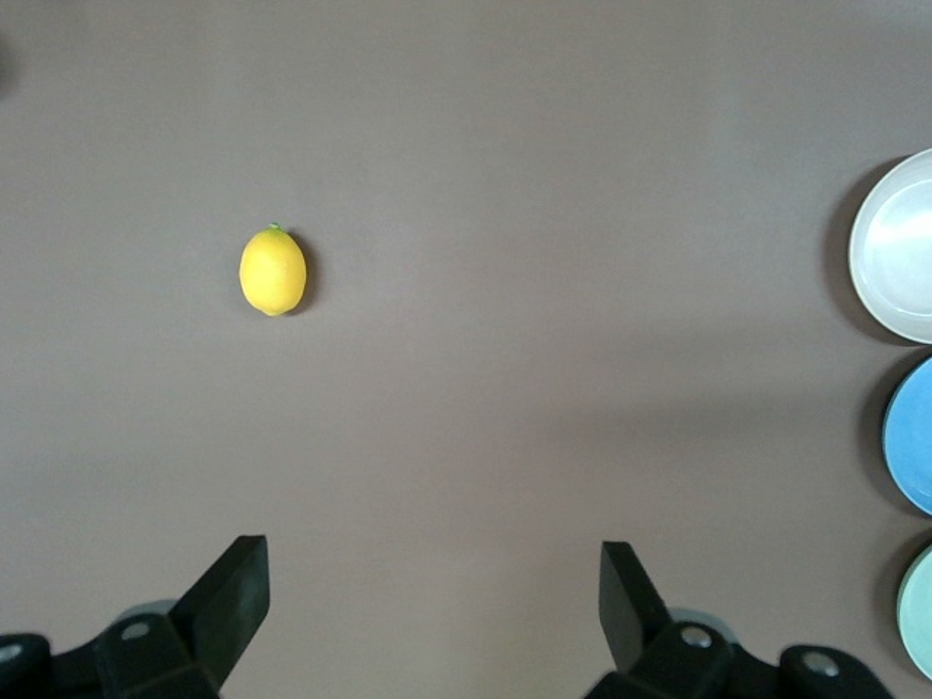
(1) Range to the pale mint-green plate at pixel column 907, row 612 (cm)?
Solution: Around 61.0 cm.
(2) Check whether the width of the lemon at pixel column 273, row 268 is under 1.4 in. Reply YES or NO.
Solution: NO
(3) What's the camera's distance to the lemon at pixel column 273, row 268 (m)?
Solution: It's about 0.551 m away.
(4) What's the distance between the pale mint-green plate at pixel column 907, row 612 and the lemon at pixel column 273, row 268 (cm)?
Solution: I get 76.4 cm.
